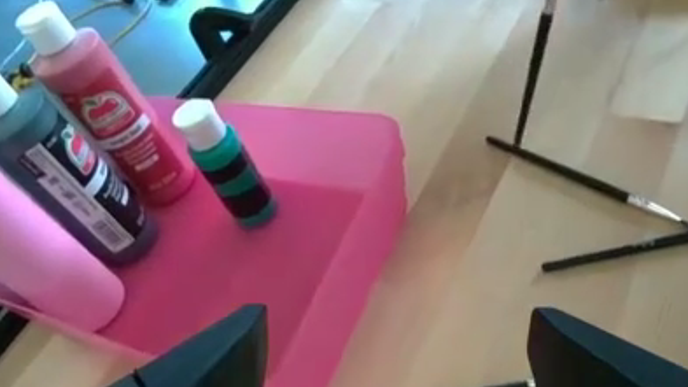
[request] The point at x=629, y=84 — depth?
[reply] Estimated at 0.400 m.
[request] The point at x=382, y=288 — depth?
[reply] Estimated at 0.351 m.
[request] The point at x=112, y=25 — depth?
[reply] Estimated at 2.756 m.
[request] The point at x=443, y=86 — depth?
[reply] Estimated at 0.459 m.
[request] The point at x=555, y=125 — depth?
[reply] Estimated at 0.397 m.
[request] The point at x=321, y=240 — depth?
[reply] Estimated at 0.391 m.
